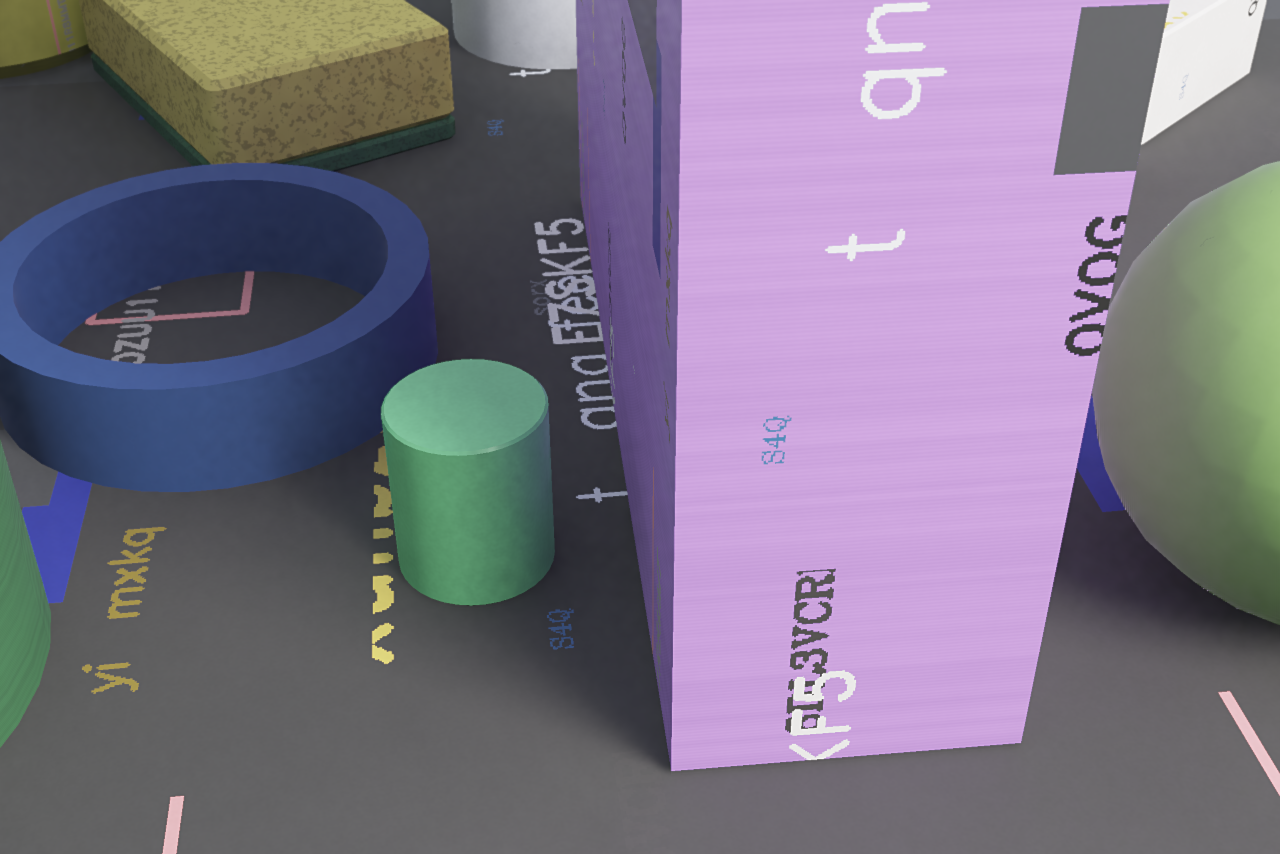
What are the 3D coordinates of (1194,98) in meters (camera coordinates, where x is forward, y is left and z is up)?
(0.440, -0.155, 0.092)

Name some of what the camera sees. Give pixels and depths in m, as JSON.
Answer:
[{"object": "cylinder", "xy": [470, 480], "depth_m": 0.261}]

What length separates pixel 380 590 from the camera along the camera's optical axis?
28.1cm

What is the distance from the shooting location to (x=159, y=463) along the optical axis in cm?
30.0

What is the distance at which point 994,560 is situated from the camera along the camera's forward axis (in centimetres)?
22.6

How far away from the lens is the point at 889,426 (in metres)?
0.21

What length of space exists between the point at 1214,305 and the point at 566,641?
0.388 ft

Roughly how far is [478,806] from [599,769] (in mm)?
20

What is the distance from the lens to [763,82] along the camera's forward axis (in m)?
0.18

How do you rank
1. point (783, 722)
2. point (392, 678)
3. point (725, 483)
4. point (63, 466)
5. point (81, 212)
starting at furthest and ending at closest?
point (81, 212), point (63, 466), point (392, 678), point (783, 722), point (725, 483)

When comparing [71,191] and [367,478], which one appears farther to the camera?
[71,191]

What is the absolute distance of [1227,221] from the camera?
24.8 centimetres

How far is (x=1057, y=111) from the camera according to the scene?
0.18 meters

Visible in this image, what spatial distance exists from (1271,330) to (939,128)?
0.08 meters

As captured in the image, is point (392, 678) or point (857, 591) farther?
point (392, 678)

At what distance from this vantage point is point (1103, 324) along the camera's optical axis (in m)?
0.20

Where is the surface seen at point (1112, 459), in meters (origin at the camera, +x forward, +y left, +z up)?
(0.265, -0.079, -0.005)

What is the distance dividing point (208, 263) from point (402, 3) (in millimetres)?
101
